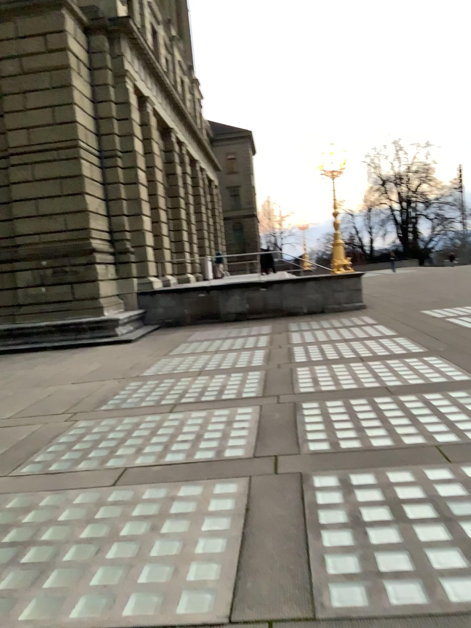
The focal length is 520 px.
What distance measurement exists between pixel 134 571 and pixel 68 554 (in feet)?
1.70

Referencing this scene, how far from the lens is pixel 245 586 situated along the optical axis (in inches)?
105

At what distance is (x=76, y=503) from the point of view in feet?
12.9

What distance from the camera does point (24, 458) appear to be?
489 centimetres

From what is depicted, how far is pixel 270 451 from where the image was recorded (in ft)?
15.2

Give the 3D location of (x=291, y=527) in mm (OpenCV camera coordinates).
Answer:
(353, 1351, 3217)

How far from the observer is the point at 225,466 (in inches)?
172

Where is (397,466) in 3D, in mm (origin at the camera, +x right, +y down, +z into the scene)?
(1248, 1217, 4016)

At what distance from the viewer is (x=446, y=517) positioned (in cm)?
314

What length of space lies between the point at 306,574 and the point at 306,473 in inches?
52.8

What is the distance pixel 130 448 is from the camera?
4.89 meters

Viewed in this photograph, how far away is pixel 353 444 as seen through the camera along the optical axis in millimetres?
4676

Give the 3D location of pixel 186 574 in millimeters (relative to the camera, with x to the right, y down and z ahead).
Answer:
(-261, 1450, 2850)

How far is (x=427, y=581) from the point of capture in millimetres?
2594

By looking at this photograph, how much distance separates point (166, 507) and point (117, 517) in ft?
1.11
